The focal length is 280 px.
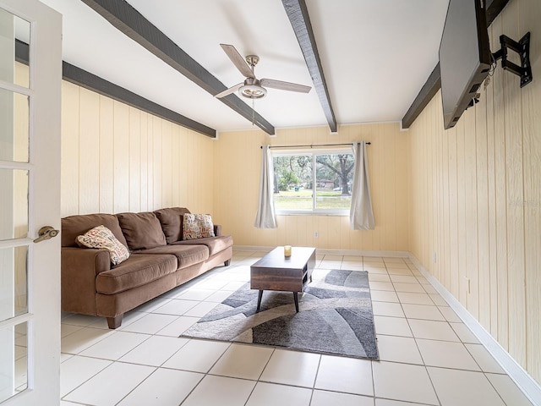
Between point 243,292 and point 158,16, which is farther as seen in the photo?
point 243,292

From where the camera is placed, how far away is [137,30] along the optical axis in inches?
81.9

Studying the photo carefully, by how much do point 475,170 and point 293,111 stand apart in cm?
285

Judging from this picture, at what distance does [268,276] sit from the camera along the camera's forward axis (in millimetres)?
2605

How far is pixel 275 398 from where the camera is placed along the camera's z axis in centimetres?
155

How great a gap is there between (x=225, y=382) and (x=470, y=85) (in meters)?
2.08

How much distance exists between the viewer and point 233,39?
2422 mm

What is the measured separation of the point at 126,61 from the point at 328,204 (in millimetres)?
3886

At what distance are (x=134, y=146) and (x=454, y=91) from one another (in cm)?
365

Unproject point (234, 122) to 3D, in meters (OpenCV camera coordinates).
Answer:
(-0.65, -1.46, 5.16)

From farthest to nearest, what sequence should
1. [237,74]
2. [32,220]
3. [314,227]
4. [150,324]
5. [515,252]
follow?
[314,227] → [237,74] → [150,324] → [515,252] → [32,220]

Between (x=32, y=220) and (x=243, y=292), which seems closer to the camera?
(x=32, y=220)

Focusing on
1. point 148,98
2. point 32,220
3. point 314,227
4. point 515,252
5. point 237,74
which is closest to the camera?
point 32,220

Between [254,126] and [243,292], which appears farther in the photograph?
[254,126]

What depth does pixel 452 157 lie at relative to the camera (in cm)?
273

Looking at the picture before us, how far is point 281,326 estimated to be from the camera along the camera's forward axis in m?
2.38

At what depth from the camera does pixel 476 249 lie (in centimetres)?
224

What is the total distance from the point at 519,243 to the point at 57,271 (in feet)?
8.17

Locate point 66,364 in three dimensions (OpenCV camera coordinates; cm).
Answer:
(-135, 106, 188)

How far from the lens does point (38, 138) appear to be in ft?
4.33

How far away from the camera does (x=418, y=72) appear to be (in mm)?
3072

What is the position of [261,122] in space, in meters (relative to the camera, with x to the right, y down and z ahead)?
(-0.15, -1.38, 4.87)

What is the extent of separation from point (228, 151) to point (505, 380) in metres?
5.14
